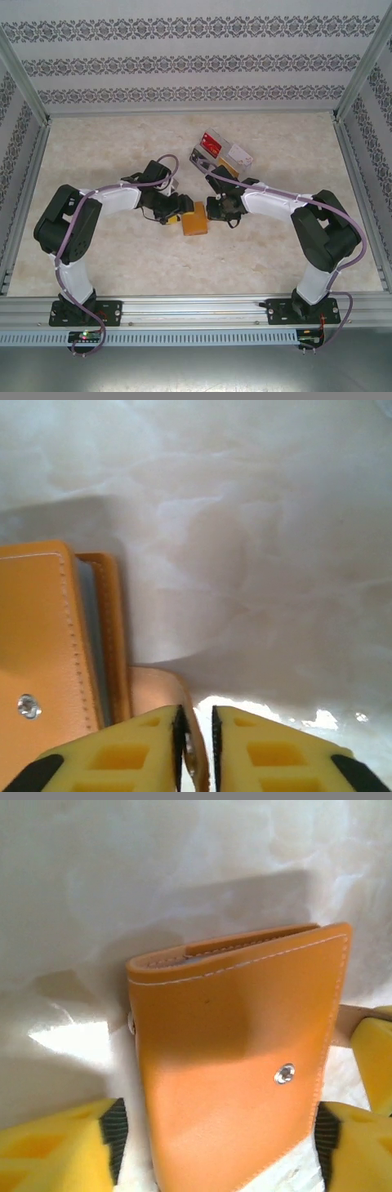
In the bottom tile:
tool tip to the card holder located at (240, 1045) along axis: 1.2 cm
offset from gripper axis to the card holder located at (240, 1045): 0.6 cm right, 1.7 cm up
